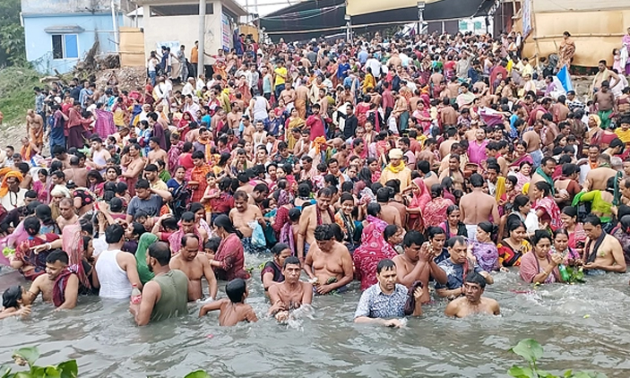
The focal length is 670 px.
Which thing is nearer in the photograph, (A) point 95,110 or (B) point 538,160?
(B) point 538,160

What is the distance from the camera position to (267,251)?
343 inches

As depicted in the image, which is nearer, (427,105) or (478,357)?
(478,357)

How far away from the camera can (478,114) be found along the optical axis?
12605mm

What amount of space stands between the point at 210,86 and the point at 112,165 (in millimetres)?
7564

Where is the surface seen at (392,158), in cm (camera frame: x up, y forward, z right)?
(42, 939, 109)

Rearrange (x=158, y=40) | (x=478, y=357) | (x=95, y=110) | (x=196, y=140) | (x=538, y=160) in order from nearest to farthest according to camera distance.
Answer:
(x=478, y=357) < (x=538, y=160) < (x=196, y=140) < (x=95, y=110) < (x=158, y=40)

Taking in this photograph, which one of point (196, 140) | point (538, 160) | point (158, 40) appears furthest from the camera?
point (158, 40)

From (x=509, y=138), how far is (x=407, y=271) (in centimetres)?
644

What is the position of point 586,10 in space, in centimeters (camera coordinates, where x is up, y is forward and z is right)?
(446, 1654, 677)

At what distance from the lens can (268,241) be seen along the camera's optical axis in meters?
8.56

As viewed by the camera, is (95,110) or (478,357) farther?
(95,110)

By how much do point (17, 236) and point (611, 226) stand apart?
23.4 ft

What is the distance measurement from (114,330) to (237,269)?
1.62 metres

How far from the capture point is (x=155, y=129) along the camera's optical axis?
13137 mm

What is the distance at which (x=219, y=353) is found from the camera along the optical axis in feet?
18.8

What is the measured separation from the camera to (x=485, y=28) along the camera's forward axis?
31.0m

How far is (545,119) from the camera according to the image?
37.4 ft

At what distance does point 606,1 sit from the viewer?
16845mm

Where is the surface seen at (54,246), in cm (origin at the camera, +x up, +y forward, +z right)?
(-63, 731, -285)

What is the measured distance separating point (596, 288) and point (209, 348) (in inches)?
163

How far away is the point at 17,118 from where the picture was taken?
76.5 ft

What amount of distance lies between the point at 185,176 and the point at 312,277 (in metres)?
3.51
